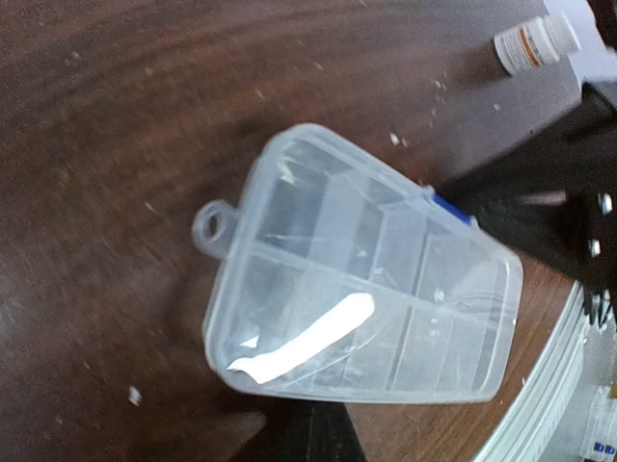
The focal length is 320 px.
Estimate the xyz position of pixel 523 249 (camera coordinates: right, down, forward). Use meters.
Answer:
(0.082, 0.004, 0.112)

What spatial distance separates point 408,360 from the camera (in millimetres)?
115

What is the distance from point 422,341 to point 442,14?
176 millimetres

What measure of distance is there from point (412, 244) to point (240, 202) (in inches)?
2.52

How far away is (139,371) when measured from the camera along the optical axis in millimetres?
71

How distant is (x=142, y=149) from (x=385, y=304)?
0.296 ft

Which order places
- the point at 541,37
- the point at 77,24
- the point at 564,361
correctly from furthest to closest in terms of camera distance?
the point at 564,361, the point at 541,37, the point at 77,24

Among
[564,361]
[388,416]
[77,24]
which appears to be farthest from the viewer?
[564,361]

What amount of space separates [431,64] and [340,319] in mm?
126

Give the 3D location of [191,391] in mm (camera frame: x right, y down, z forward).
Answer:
(-34, 41, 77)

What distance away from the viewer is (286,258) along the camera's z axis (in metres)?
0.094

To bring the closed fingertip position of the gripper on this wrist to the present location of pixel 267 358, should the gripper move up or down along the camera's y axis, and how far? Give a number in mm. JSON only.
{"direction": "up", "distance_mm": 19}

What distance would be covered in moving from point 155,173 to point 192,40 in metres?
0.043

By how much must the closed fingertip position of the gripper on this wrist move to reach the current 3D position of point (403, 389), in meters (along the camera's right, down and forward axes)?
(0.032, 0.005, 0.021)

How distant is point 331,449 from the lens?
64 mm

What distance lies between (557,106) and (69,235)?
0.384 meters

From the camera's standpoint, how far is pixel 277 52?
0.094m

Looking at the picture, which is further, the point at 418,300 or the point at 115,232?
the point at 418,300

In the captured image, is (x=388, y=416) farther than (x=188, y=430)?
Yes

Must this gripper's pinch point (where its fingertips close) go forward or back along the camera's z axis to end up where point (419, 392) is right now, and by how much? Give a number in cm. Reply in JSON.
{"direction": "forward", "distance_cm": 2.7}

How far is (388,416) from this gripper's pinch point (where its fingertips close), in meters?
0.037

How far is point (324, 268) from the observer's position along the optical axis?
9.9 cm

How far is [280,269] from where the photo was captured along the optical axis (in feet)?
0.304

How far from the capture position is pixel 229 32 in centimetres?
8.5

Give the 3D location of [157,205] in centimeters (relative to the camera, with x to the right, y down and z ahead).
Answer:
(-4.0, -0.9, 7.5)

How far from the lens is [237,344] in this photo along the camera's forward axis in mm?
85

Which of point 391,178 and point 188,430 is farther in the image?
point 391,178
